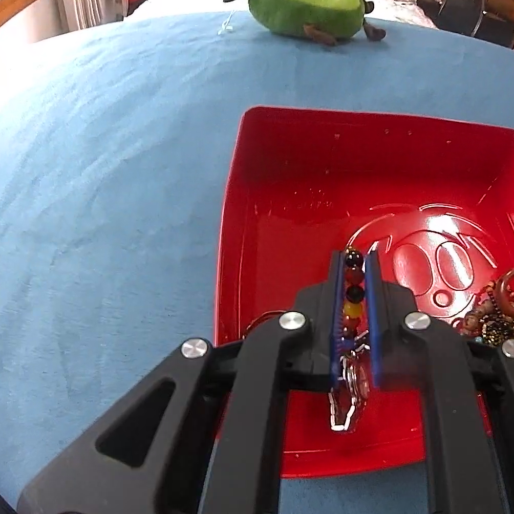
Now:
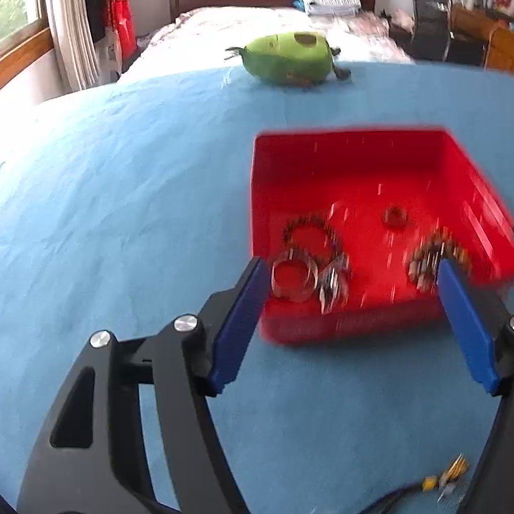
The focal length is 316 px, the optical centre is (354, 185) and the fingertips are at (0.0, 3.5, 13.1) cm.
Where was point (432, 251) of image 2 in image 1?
[491, 318]
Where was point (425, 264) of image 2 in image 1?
[479, 339]
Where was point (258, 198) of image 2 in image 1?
[237, 207]
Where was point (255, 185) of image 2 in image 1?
[235, 186]
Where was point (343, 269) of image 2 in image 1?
[363, 349]
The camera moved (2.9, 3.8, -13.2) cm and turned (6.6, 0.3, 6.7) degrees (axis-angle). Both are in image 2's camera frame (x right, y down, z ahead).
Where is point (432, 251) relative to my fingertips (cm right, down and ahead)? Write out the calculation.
Same point in image 1: (491, 318)
Lens distortion: too large to triangulate
Depth ≈ 33.2 cm
Right of the camera ≈ 8.6 cm
Down from the camera ≈ 7.2 cm
From the fingertips = (right, down, depth) - fingertips = (8.6, 7.2, 33.2) - (0.0, 3.5, 13.1) = (8.6, 3.7, 20.1) cm
Between the fingers? no
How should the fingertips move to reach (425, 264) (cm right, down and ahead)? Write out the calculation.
Same point in image 1: (479, 339)
Lens distortion: too large to triangulate
Depth ≈ 31.9 cm
Right of the camera ≈ 7.5 cm
Down from the camera ≈ 8.3 cm
From the fingertips = (right, down, depth) - fingertips = (7.5, 8.3, 31.9) - (0.0, 3.5, 13.1) = (7.5, 4.8, 18.8) cm
Between the fingers? no
